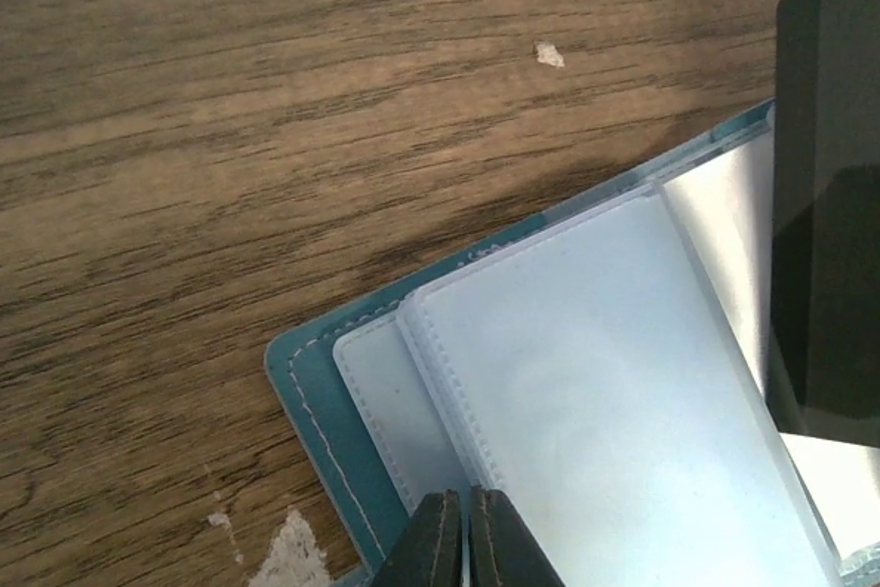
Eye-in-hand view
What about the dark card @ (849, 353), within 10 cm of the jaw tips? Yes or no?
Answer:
yes
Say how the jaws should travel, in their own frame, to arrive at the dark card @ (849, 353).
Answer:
6.8 cm right, 2.2 cm up, 1.8 cm forward
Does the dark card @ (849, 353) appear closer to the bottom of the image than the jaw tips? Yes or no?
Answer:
no
